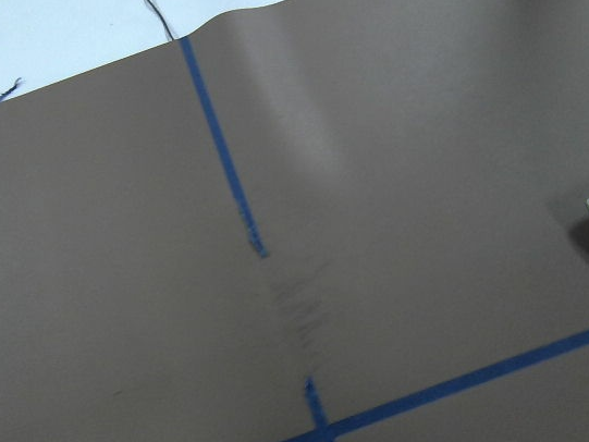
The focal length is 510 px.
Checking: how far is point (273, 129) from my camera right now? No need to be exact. 46 cm
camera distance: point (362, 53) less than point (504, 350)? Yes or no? no
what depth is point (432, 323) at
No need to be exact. 38 cm
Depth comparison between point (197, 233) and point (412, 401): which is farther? point (197, 233)
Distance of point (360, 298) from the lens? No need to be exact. 39 cm
